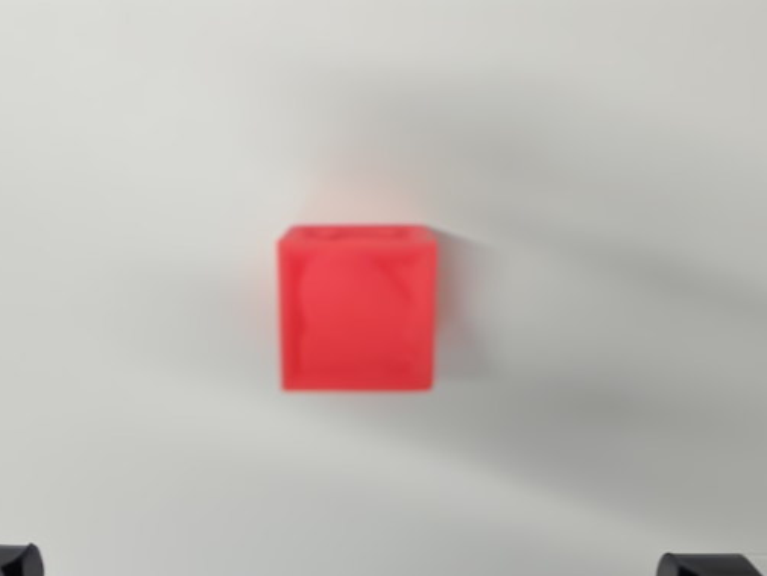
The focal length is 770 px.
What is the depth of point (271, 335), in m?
0.321
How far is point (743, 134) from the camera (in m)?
0.297
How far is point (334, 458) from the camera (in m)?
0.337
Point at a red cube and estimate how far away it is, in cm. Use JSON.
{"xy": [356, 281], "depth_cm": 26.0}
